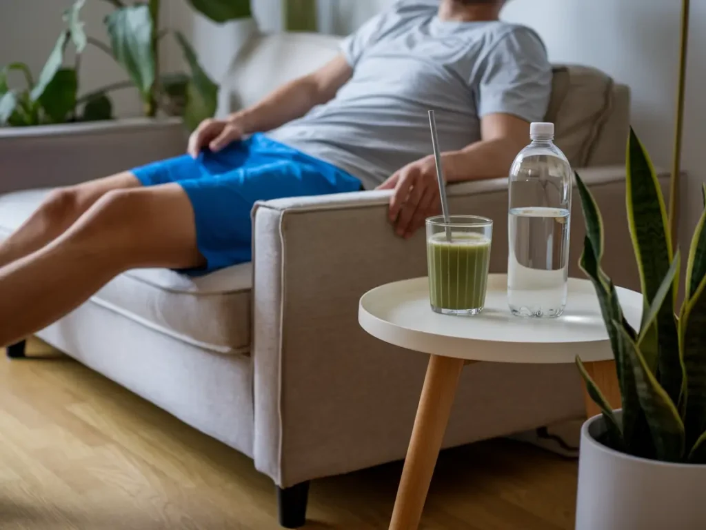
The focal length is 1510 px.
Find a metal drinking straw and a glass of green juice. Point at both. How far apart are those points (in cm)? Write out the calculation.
Metal drinking straw: pixel (440, 175), depth ≈ 210.4 cm
Glass of green juice: pixel (458, 263), depth ≈ 207.0 cm
Offset in the image plane ≈ 12.4 cm
Depth offset = 210.4 − 207.0 = 3.4 cm
Distance = √(offset in the image plane² + depth offset²) = √(12.4² + 3.4²) = 12.9 cm
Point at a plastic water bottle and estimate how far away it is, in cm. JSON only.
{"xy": [538, 228], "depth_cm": 207.0}
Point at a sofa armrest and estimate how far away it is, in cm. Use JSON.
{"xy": [326, 312], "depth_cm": 237.2}
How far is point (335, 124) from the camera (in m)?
2.88
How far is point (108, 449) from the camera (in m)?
2.76
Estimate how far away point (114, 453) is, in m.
2.74
